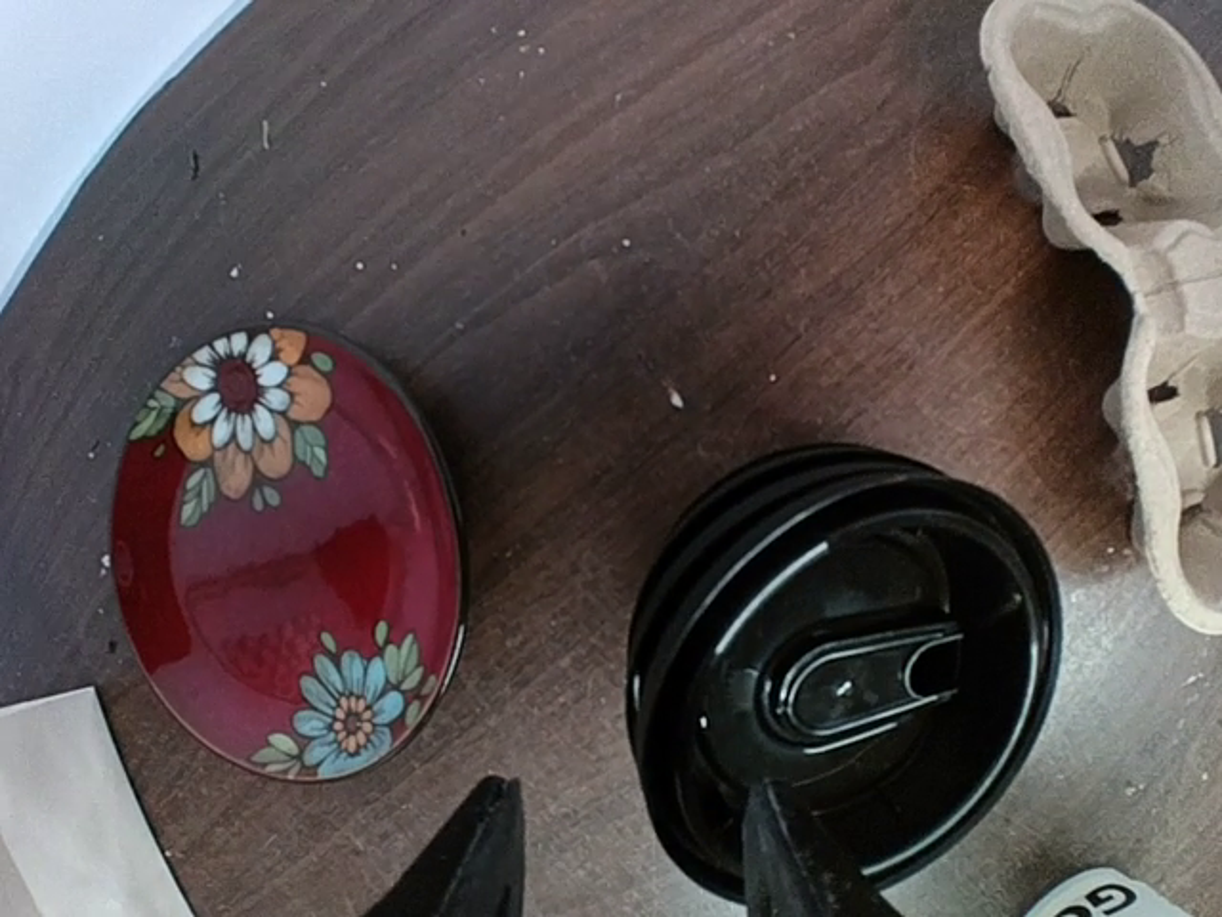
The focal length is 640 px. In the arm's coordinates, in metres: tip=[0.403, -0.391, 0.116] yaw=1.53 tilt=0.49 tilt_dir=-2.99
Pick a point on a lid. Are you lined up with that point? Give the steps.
Lid: pixel (846, 629)
Where the gripper would land: (640, 788)
Offset right in the image ≈ 0.038 m
Offset up in the image ≈ 0.026 m
Image right, in the arm's axes = (cos(yaw), sin(yaw)) = (cos(1.53), sin(1.53)) = (0.041, 0.999)
Image up, in the arm's axes = (-sin(yaw), cos(yaw)) = (-0.999, 0.041)
Move = offset right × image right + offset up × image up = 0.038 × (0.041, 0.999) + 0.026 × (-0.999, 0.041) = (-0.024, 0.039) m
Target = tip + move = (0.403, -0.391) + (-0.024, 0.039) = (0.379, -0.352) m
Length of the move = √((-0.024)² + 0.039²) = 0.046 m
Lined up (within 0.02 m)? 0.046 ≥ 0.02, so no
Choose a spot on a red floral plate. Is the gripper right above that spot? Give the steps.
Red floral plate: pixel (287, 549)
Where the gripper would land: (640, 788)
Offset right in the image ≈ -0.130 m
Offset up in the image ≈ 0.035 m
Image right, in the arm's axes = (cos(yaw), sin(yaw)) = (cos(1.53), sin(1.53)) = (0.041, 0.999)
Image up, in the arm's axes = (-sin(yaw), cos(yaw)) = (-0.999, 0.041)
Move = offset right × image right + offset up × image up = -0.130 × (0.041, 0.999) + 0.035 × (-0.999, 0.041) = (-0.040, -0.128) m
Target = tip + move = (0.403, -0.391) + (-0.040, -0.128) = (0.363, -0.519) m
Length of the move = √((-0.040)² + (-0.128)²) = 0.134 m
Lined up (within 0.02 m)? 0.134 ≥ 0.02, so no
